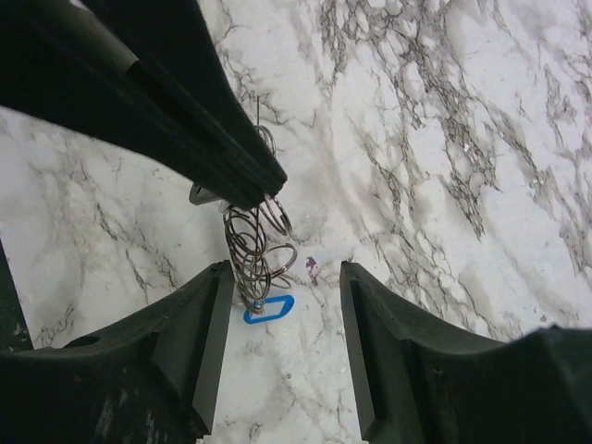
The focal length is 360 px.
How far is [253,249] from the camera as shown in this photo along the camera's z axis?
0.953ft

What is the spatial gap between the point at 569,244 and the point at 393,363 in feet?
1.32

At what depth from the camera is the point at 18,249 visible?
0.25 meters

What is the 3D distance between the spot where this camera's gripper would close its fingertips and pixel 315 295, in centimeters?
15.7

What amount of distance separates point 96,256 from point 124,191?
5.2 cm

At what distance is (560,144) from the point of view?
38.6 cm

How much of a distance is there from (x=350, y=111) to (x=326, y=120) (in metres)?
0.03

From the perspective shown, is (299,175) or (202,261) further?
(299,175)

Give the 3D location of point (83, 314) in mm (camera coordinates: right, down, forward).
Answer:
(-154, 64, 258)

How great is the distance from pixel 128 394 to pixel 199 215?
0.758ft

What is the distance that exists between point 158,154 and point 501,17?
0.45 metres

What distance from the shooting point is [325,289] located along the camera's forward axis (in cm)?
30.3

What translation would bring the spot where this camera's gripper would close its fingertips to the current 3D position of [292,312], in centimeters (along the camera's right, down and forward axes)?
(0.1, 5.1, 14.5)

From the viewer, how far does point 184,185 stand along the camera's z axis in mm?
285

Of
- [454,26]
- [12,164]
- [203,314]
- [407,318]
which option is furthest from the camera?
[454,26]

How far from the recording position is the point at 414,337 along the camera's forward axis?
7.2 cm

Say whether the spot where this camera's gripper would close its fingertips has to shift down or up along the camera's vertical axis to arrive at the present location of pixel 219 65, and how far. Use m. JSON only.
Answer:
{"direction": "up", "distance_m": 0.050}

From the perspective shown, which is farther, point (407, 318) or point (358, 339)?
point (358, 339)

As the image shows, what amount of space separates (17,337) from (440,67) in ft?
1.40

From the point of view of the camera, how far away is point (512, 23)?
0.39 metres

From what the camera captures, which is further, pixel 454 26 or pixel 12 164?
pixel 454 26

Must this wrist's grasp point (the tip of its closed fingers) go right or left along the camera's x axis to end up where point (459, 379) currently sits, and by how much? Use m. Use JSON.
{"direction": "right", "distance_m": 0.026}

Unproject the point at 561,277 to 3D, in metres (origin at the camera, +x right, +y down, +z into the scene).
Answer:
(0.268, 0.053, 0.365)

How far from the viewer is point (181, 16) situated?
58 mm

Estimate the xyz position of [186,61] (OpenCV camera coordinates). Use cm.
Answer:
(-2.0, -2.9, 6.3)

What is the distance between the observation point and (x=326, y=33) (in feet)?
1.09

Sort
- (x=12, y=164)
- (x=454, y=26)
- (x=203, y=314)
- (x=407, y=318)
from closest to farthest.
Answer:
1. (x=407, y=318)
2. (x=203, y=314)
3. (x=12, y=164)
4. (x=454, y=26)
